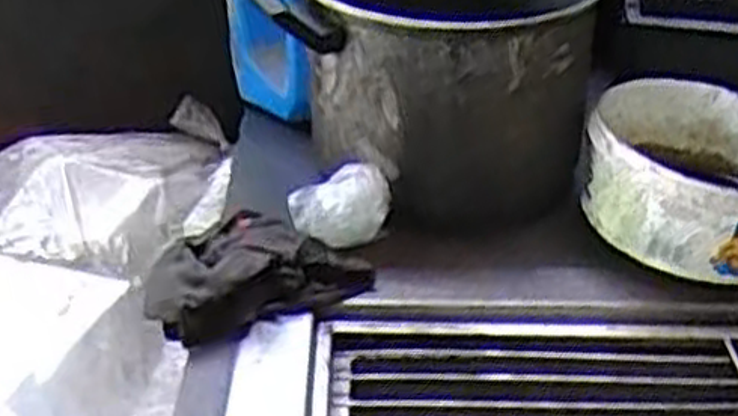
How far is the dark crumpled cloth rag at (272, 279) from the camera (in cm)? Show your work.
Edges: (147, 318), (355, 256)
Actual span ≈ 15.8 cm
Apparent span = √((355 - 147)² + (318 - 256)²) = 217 px
Focal length ≈ 1030 px
Depth = focal length × actual span / apparent span = 1030 × 15.8 / 217 = 75.0 cm
